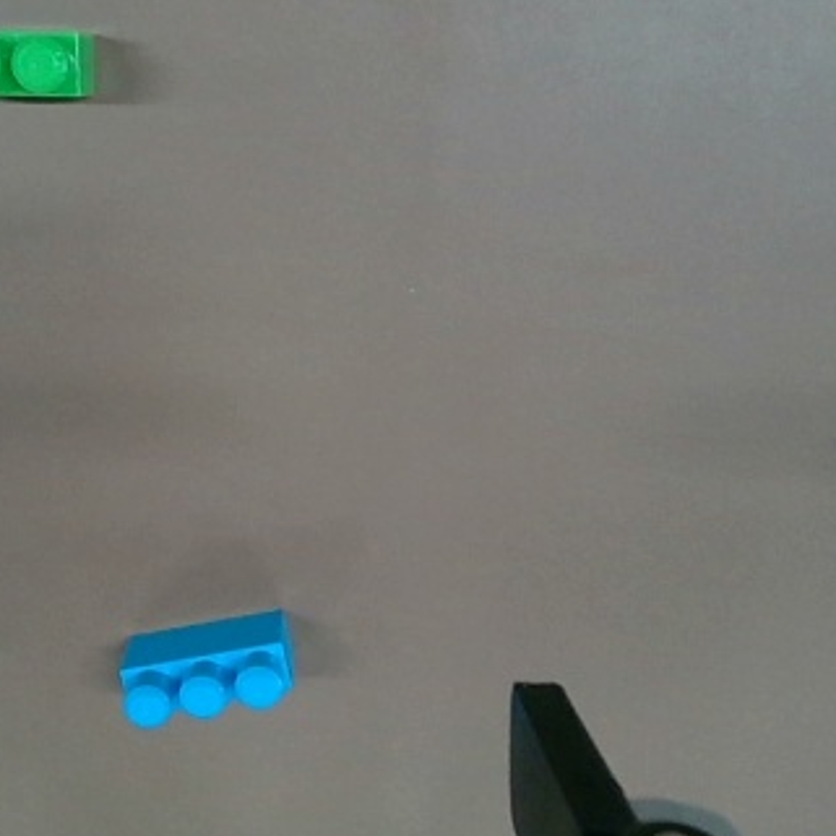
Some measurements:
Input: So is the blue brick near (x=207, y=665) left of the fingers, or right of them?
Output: left
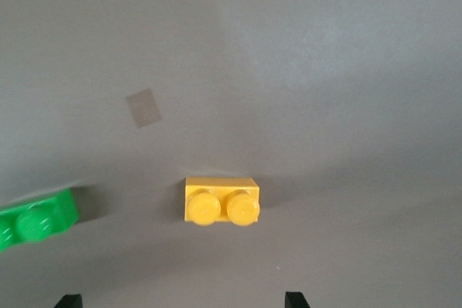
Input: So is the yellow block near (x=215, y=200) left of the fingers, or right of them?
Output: right
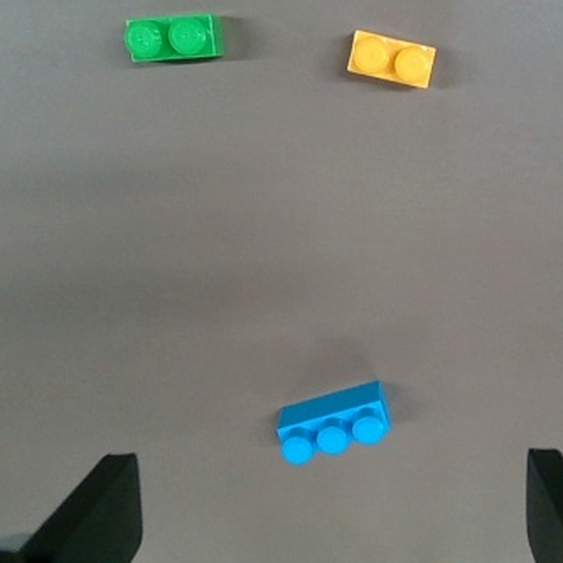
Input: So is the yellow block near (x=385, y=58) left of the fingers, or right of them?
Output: right
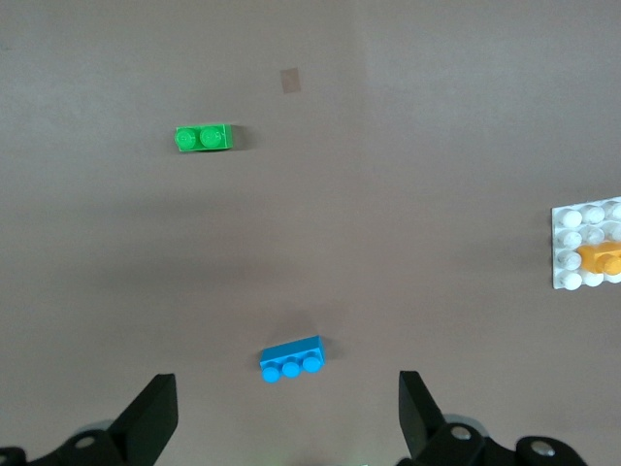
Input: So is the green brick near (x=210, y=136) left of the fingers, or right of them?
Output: left
